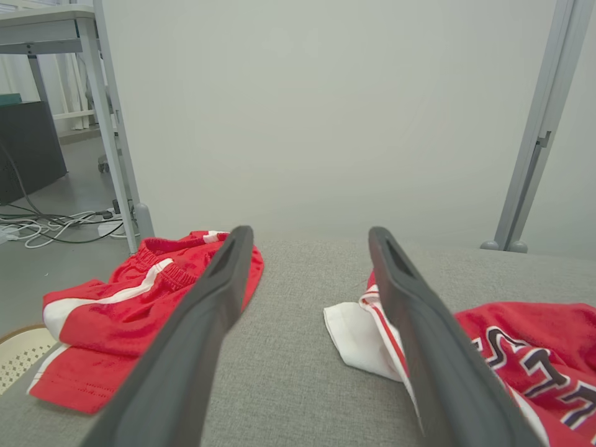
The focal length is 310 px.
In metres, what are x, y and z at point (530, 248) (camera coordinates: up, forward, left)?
(-0.059, 0.678, -0.551)

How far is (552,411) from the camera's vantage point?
0.17 m

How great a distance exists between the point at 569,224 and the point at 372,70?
1.835 ft

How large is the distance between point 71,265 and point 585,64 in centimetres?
145.9

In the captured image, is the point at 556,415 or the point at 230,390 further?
the point at 230,390

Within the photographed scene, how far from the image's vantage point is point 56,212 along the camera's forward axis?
142.5cm

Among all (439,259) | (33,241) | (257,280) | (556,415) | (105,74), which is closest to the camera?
(556,415)

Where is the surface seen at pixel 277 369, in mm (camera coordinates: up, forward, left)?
(-117, 248, 16)

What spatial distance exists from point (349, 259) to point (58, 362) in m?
0.30

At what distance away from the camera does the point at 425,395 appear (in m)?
0.06

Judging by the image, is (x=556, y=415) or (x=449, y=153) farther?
(x=449, y=153)

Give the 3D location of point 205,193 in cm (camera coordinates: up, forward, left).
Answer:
(8.0, 83.1, 24.4)

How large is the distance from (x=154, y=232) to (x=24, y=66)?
2605mm

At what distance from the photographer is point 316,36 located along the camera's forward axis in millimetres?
605

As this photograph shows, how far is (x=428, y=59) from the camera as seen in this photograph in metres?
0.57

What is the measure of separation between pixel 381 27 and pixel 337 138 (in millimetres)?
231

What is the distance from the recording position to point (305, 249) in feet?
1.42

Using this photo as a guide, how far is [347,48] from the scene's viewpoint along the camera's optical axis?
599mm

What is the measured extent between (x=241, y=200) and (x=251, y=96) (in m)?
0.26

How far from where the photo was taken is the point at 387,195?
2.299 ft

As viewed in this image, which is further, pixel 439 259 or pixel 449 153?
pixel 449 153

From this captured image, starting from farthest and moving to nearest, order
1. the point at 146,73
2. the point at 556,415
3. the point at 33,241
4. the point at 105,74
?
1. the point at 33,241
2. the point at 105,74
3. the point at 146,73
4. the point at 556,415

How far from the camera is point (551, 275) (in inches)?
13.84
